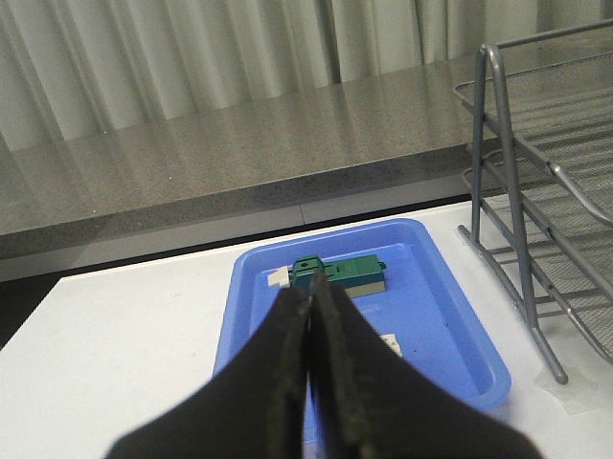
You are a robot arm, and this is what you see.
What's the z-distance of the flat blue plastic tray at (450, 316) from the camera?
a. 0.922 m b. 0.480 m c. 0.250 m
b
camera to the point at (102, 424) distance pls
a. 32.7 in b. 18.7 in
b
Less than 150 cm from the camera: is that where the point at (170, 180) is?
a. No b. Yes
b
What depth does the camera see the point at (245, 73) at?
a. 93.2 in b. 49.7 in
b
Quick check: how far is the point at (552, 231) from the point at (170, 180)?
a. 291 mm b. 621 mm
b
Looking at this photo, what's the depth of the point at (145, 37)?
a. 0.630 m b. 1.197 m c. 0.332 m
b
